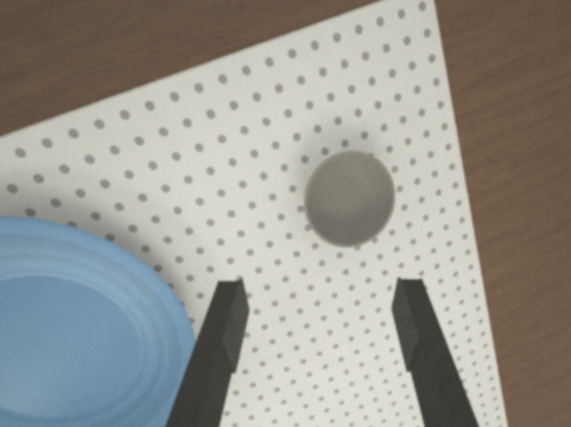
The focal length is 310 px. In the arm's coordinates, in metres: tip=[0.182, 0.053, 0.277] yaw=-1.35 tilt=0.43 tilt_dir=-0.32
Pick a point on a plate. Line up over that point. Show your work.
Plate: pixel (75, 348)
Spot straight below the gripper: (278, 219)
Error right in the image ~ -0.201 m
Error up in the image ~ -0.113 m
Image right, in the arm's axes = (cos(yaw), sin(yaw)) = (cos(-1.35), sin(-1.35)) = (0.219, -0.976)
Image up, in the arm's axes = (-sin(yaw), cos(yaw)) = (0.976, 0.219)
Move = error right * image right + error up * image up = -0.201 * (0.219, -0.976) + (-0.113) * (0.976, 0.219) = (-0.154, 0.171) m
Goal = tip + move = (0.182, 0.053) + (-0.154, 0.171) = (0.028, 0.224) m
Length of the move = sqrt((-0.154)**2 + 0.171**2) = 0.230 m
Lined up to begin with (within 0.02 m)? 0.230 >= 0.02, so no
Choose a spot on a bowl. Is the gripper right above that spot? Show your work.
Bowl: pixel (349, 198)
Spot straight below the gripper: (278, 219)
Error right in the image ~ 0.072 m
Error up in the image ~ 0.019 m
Image right, in the arm's axes = (cos(yaw), sin(yaw)) = (cos(-1.35), sin(-1.35)) = (0.219, -0.976)
Image up, in the arm's axes = (-sin(yaw), cos(yaw)) = (0.976, 0.219)
Move = error right * image right + error up * image up = 0.072 * (0.219, -0.976) + 0.019 * (0.976, 0.219) = (0.034, -0.066) m
Goal = tip + move = (0.182, 0.053) + (0.034, -0.066) = (0.216, -0.013) m
Length of the move = sqrt(0.034**2 + (-0.066)**2) = 0.074 m
Lined up (within 0.02 m)? 0.074 >= 0.02, so no
